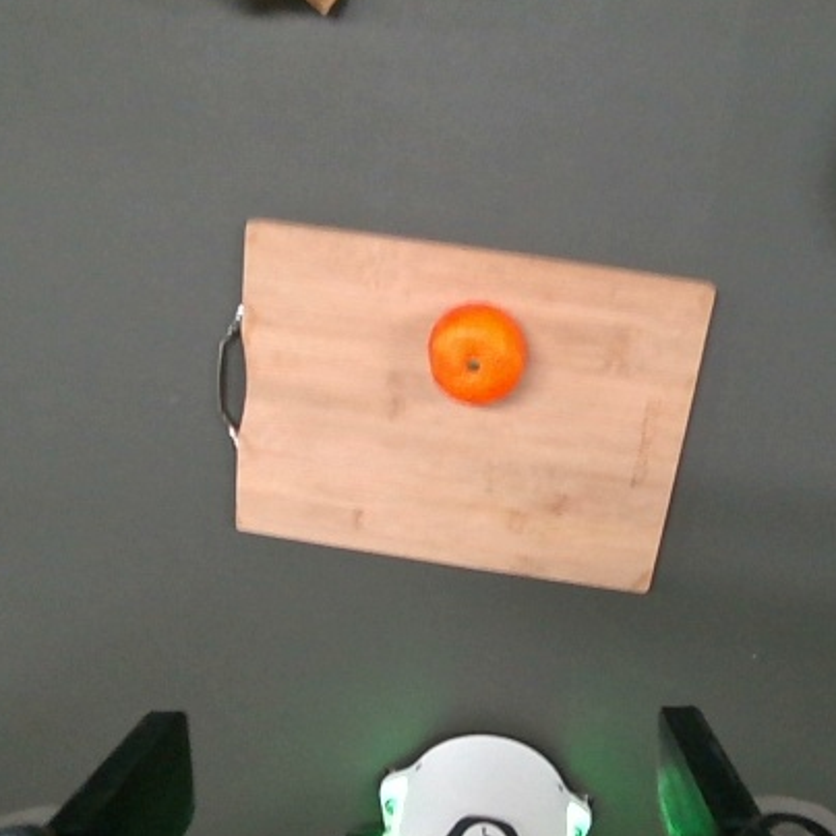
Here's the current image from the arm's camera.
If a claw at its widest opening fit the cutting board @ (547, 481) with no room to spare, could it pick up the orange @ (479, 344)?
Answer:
Yes.
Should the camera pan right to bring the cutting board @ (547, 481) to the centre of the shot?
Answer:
Yes.
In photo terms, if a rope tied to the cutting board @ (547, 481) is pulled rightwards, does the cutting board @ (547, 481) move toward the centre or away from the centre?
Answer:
Away from the centre.
